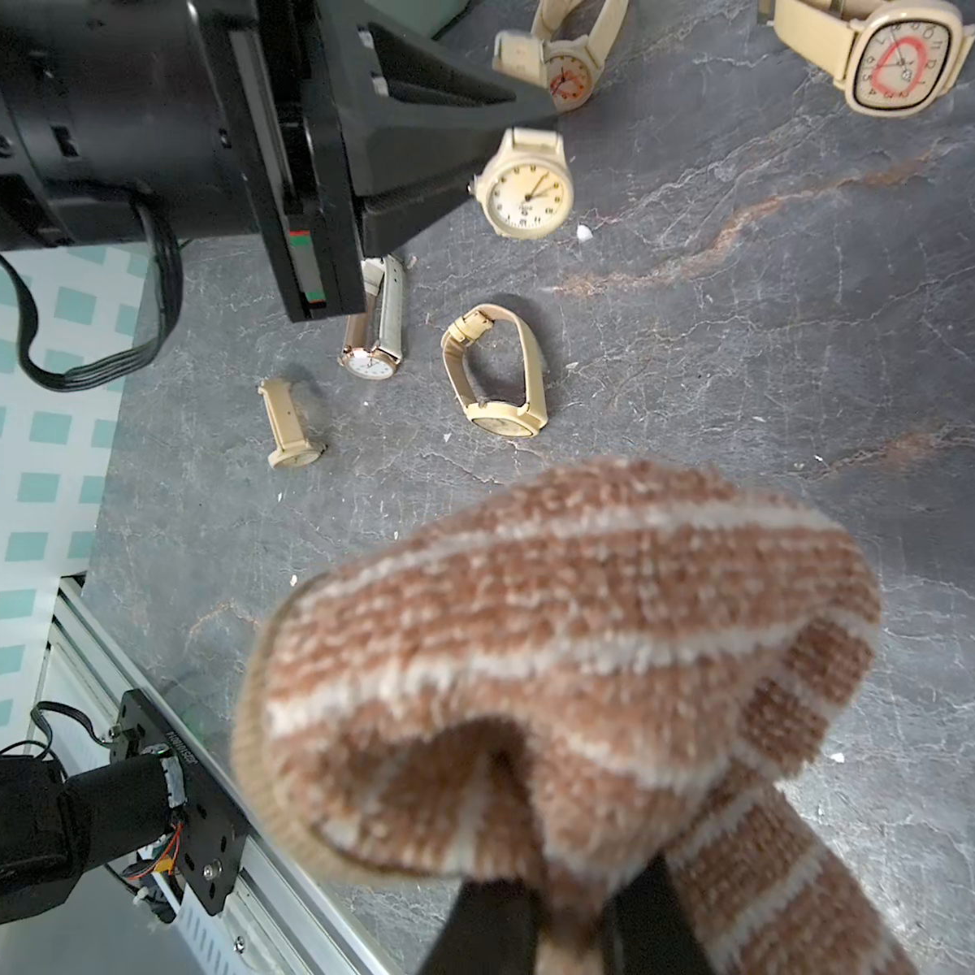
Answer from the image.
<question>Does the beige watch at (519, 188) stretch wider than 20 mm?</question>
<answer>Yes</answer>
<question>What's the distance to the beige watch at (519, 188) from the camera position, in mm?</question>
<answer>The beige watch at (519, 188) sits about 183 mm away.</answer>
